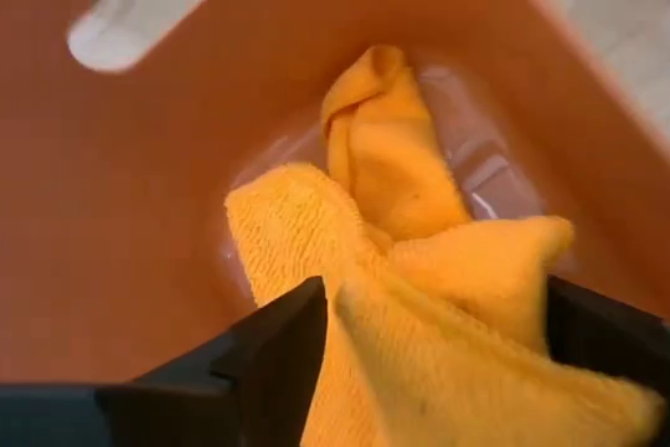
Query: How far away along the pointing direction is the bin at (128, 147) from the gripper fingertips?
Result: 5.0 cm
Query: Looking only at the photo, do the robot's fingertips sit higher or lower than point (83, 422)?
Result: higher
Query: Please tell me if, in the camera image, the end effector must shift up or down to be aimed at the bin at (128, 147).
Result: up
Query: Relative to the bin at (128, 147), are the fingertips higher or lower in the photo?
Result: lower
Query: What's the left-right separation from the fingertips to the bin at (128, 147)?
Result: 10.7 cm to the left
